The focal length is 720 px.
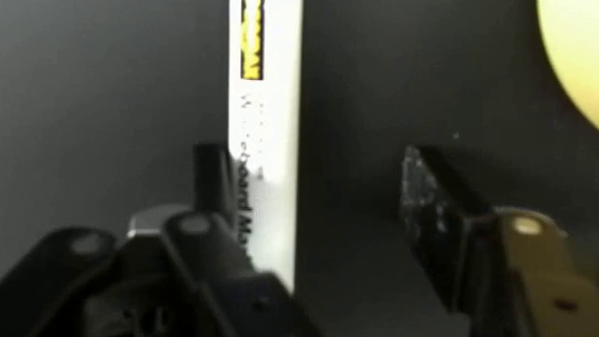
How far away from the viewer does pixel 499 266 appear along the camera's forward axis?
0.12 m

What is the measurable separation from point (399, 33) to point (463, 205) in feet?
0.15

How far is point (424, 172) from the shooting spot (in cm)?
15.8

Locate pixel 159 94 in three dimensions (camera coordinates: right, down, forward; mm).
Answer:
(-33, -17, 165)

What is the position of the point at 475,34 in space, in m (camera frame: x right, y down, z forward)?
(0.040, -0.031, 0.172)

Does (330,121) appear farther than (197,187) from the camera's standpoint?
Yes

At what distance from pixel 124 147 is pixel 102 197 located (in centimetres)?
1.3

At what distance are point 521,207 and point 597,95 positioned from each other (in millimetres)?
35

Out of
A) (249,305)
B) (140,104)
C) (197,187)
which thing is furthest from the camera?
(140,104)

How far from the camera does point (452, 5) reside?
17.0 cm

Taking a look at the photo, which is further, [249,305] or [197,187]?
[197,187]

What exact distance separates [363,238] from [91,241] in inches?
3.17

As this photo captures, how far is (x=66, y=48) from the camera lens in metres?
0.16

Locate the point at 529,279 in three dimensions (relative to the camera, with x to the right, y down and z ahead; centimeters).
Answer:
(3.2, 1.5, 11.0)

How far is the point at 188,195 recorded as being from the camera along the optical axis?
17.1 cm

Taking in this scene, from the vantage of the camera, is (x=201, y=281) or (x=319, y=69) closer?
(x=201, y=281)

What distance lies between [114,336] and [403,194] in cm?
8.1

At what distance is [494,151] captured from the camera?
17.9 cm

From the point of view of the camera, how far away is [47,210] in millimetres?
167

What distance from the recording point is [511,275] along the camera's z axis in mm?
112

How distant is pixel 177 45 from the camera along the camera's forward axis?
0.535 feet

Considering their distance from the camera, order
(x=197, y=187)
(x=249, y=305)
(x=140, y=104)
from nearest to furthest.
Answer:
(x=249, y=305), (x=197, y=187), (x=140, y=104)
